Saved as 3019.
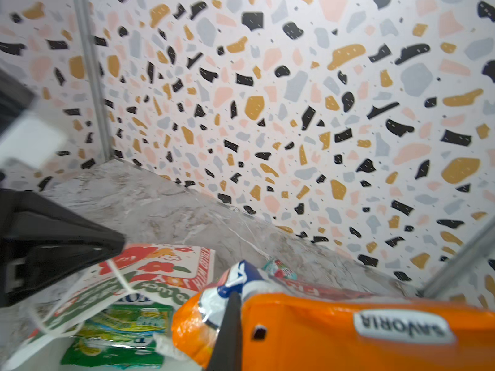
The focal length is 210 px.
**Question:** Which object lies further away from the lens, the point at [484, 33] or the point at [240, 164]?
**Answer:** point at [240, 164]

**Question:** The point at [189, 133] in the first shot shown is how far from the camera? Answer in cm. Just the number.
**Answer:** 69.6

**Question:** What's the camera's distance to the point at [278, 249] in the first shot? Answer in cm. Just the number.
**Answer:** 62.4

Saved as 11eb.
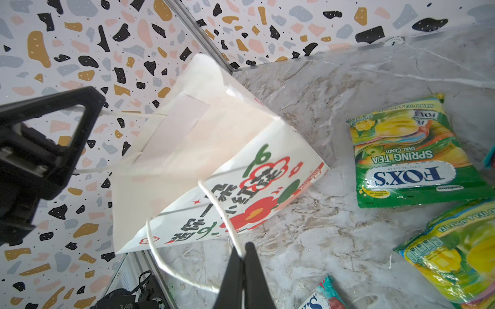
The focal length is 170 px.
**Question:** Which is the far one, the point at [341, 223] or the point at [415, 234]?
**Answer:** point at [341, 223]

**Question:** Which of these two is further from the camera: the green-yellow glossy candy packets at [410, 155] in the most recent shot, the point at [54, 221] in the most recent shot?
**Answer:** point at [54, 221] in the most recent shot

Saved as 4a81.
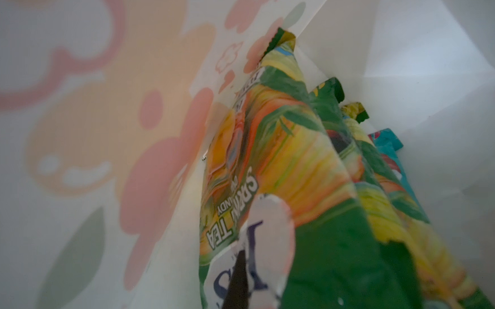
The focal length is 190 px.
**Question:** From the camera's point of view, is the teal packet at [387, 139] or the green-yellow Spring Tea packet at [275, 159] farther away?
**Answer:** teal packet

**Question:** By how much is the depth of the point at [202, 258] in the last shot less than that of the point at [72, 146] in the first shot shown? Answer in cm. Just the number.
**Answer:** 61.5

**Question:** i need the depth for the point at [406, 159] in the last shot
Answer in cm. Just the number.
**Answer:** 14.5

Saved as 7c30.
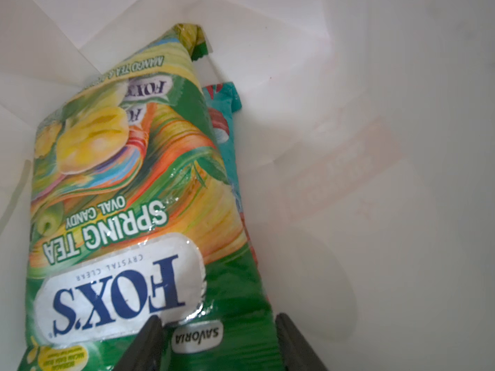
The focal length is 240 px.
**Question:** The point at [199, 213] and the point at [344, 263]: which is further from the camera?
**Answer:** point at [344, 263]

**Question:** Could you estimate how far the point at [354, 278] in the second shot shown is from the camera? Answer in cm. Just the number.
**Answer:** 25.5

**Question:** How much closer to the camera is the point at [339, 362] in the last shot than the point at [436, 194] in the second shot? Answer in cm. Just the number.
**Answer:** 10.8

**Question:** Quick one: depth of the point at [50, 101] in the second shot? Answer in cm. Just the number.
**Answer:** 13.2

